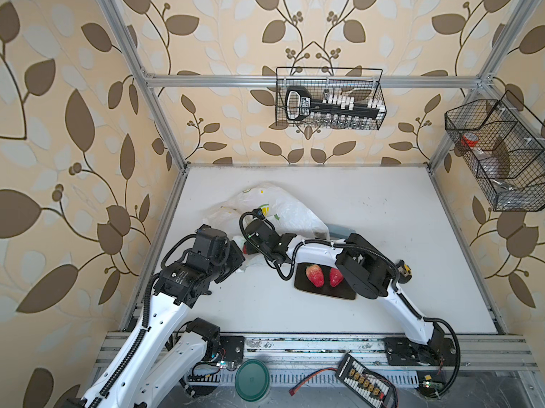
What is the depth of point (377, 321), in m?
0.809
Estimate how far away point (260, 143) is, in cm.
117.5
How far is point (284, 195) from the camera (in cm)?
96.5
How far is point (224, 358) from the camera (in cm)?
74.1
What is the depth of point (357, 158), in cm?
123.4
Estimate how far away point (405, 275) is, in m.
0.862
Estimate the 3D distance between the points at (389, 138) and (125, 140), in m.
1.014
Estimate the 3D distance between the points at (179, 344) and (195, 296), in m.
0.197
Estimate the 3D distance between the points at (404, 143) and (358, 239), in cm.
73.4
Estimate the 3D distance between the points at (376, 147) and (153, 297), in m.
1.033
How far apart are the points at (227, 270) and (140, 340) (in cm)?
23.7
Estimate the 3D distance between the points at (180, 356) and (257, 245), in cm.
32.0
